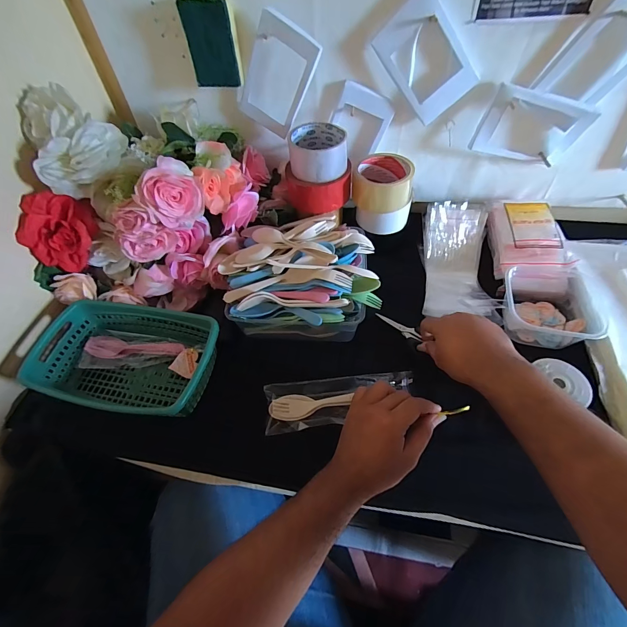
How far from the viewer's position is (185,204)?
437 millimetres

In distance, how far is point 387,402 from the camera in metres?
0.376

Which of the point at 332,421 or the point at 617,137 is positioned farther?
the point at 617,137

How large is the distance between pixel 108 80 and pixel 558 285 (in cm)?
83.1

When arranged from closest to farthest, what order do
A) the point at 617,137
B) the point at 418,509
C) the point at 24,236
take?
the point at 418,509
the point at 24,236
the point at 617,137

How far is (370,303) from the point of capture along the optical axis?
1.511 feet

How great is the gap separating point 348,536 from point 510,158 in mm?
855

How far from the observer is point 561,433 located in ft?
0.912

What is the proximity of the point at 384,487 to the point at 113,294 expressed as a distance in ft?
1.585

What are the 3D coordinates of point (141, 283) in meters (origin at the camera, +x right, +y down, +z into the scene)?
(-0.269, -0.047, 0.510)

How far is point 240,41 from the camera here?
0.477m

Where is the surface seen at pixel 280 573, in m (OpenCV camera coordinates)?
(-0.031, 0.244, 0.308)

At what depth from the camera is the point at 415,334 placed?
1.605 feet

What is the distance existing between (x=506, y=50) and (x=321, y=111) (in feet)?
0.869

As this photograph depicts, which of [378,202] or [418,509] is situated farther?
[378,202]

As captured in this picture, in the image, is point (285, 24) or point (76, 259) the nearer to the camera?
point (285, 24)

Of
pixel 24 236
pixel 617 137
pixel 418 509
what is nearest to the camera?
pixel 418 509

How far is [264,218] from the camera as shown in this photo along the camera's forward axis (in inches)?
22.28

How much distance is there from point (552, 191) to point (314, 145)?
0.418m

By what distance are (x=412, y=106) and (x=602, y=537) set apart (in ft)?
1.782

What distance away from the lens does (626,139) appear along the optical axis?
499 mm

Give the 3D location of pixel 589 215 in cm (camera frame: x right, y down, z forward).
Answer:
(54.6, -19.4, 65.4)

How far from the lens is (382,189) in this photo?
0.501 m
